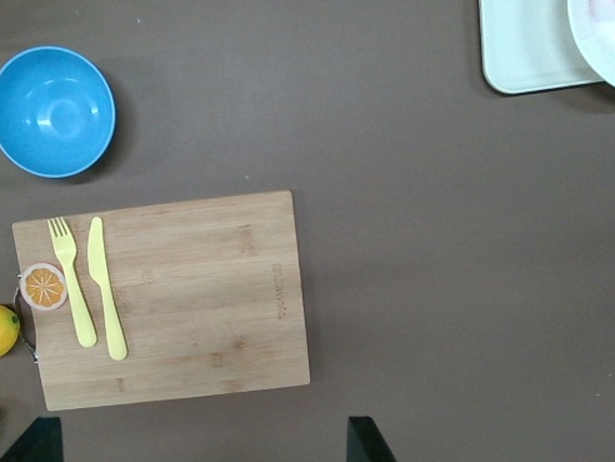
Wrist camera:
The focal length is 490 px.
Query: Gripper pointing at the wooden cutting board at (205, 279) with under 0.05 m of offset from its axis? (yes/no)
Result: Yes.
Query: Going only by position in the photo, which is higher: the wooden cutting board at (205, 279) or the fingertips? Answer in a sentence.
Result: In the photo, the wooden cutting board at (205, 279) appears higher than the fingertips.
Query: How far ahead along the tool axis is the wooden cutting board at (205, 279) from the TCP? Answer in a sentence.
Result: To be level with the wooden cutting board at (205, 279), the gripper must still advance 0.414 m.
